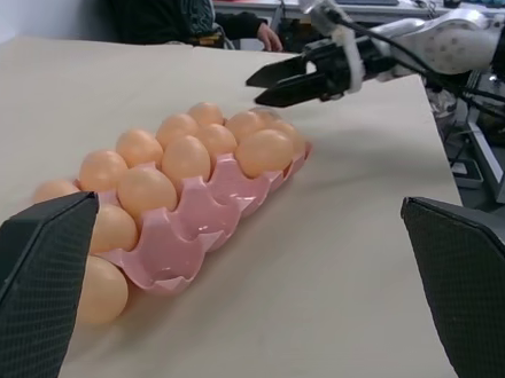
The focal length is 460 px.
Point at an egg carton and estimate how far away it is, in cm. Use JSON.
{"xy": [177, 238], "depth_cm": 26.9}
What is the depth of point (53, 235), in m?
0.076
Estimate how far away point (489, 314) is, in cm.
7.2
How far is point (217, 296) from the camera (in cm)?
28.7
